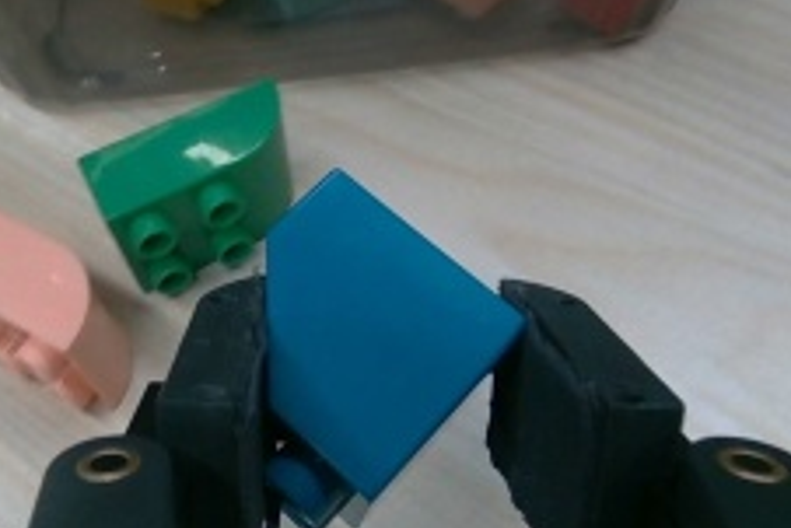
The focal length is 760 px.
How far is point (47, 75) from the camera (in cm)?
20.1
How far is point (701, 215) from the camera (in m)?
0.19
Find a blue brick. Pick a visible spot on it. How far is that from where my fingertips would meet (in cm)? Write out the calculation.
Where the fingertips would meet: at (381, 334), depth ≈ 11.2 cm
Blue brick: at (390, 330), depth ≈ 8.8 cm
Forward = object depth - fingertip depth = 8.8 - 11.2 = -2.4 cm
Right of the fingertips ≈ -0.1 cm
Down from the fingertips ≈ -0.2 cm
Straight-line distance = √(forward² + right² + down²) = √((-2.4)² + (-0.1)² + (-0.2)²) = 2.4 cm
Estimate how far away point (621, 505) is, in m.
0.07
